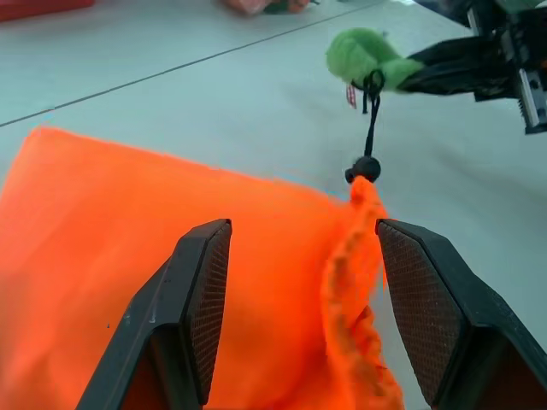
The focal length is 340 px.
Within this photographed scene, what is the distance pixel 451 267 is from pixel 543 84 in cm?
21.0

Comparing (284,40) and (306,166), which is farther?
(284,40)

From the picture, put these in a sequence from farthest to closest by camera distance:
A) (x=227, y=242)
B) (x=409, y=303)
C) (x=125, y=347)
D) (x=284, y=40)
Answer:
(x=284, y=40) > (x=227, y=242) > (x=409, y=303) > (x=125, y=347)

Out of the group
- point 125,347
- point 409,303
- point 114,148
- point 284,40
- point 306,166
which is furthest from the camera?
point 284,40

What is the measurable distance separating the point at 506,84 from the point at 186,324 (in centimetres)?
26.2

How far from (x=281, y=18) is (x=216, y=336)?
439mm

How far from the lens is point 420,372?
7.5 cm

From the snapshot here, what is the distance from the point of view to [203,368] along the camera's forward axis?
0.069 m

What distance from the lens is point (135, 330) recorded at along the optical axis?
6.0 cm

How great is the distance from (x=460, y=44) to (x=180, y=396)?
260mm

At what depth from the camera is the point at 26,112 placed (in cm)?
22.2

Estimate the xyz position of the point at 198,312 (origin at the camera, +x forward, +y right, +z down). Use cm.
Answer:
(6.7, -1.5, 2.1)

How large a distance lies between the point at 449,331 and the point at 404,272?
0.072 ft

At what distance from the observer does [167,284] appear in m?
0.068

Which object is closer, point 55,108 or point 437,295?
point 437,295

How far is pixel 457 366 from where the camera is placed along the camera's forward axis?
0.204ft

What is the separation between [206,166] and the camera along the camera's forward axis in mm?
211

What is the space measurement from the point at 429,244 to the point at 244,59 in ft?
1.013

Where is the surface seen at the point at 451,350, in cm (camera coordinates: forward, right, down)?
(6.2, 3.3, 2.7)

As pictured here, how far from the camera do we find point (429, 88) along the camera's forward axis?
0.770 ft

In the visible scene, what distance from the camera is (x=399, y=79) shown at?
228 millimetres

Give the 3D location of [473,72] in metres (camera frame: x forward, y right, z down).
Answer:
(0.223, 0.134, -0.090)
